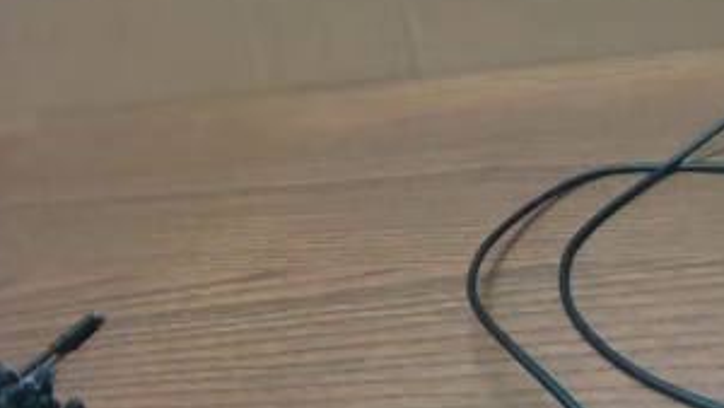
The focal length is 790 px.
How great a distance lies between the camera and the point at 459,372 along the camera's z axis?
14.09 inches

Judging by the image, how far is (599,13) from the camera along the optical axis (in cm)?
57.8

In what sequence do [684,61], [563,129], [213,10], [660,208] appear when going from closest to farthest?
[660,208], [563,129], [684,61], [213,10]

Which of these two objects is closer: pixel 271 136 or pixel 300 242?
pixel 300 242

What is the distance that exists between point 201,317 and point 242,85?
0.309m

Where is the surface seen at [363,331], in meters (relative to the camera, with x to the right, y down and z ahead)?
(0.002, 0.062, 0.398)

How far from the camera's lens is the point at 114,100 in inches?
29.46

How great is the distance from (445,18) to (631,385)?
14.54 inches

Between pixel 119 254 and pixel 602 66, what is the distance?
370mm

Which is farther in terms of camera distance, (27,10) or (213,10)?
(27,10)

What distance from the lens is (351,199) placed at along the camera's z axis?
1.666ft

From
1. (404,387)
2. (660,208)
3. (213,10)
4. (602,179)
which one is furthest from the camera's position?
(213,10)

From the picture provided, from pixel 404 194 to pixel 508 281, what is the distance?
0.382 feet

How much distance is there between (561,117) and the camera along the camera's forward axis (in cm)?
53.3

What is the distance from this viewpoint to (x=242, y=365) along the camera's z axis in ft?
1.307

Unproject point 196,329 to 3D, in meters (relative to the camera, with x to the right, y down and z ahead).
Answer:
(-0.086, 0.065, 0.432)

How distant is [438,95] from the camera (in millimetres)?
610

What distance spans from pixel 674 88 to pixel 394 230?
23.0 centimetres

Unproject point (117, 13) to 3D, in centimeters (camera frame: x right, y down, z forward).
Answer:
(-21.4, -16.9, 69.7)

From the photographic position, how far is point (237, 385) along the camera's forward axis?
0.388m

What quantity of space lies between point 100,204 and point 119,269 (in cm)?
9.9

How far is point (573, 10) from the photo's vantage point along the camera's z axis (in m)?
0.583

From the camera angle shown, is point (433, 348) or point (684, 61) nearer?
point (433, 348)
